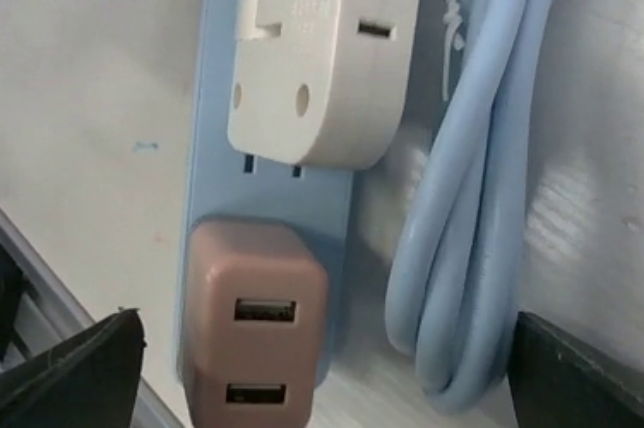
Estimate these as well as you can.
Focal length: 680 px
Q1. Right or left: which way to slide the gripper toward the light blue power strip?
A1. left

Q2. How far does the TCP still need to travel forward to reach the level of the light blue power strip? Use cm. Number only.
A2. 3.6

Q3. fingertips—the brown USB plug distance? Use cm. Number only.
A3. 2.2

